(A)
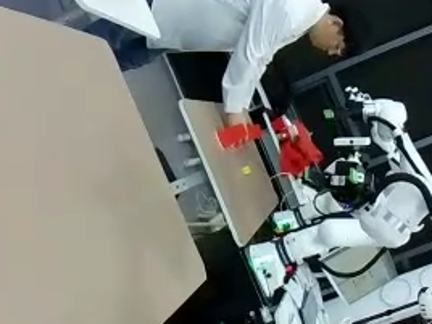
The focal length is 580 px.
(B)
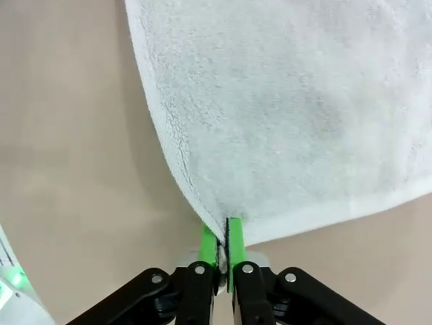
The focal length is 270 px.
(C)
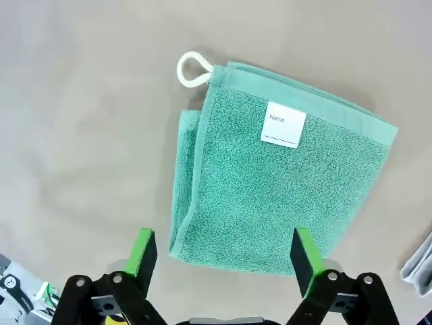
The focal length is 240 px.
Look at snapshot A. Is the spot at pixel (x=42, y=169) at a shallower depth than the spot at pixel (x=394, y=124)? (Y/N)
Y.
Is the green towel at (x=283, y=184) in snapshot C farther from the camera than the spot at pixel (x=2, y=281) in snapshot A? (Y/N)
N.
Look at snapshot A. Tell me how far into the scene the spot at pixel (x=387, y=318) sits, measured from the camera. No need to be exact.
Approx. 11 feet.
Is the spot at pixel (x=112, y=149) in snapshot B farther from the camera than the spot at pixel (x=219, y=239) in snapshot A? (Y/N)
N.
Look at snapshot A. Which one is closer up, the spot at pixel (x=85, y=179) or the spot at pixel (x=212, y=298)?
The spot at pixel (x=85, y=179).
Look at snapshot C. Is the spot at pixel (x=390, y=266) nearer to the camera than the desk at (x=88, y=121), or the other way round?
The desk at (x=88, y=121).
